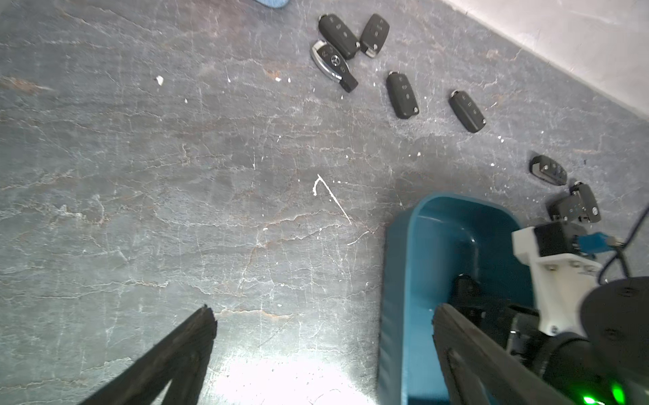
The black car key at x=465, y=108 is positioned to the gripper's right.
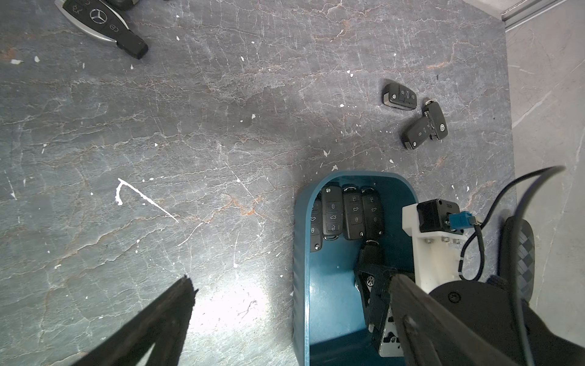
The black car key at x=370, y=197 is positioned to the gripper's right.
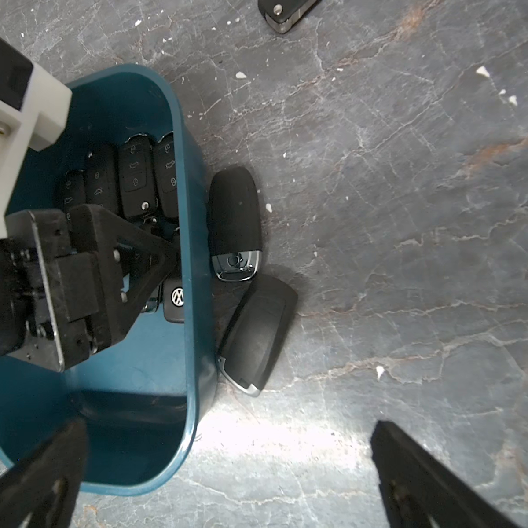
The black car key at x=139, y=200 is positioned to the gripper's left.
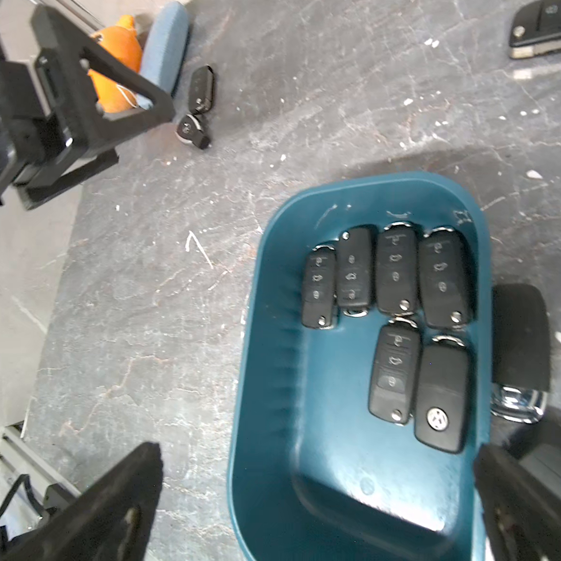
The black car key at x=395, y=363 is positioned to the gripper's right.
